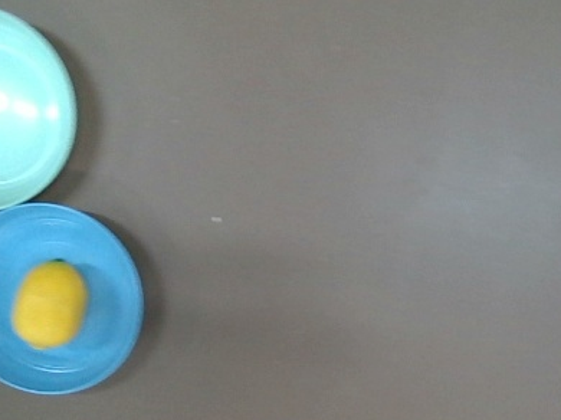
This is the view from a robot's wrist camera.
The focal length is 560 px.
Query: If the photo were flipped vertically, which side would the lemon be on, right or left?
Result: left
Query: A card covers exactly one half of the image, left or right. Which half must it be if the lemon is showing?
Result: right
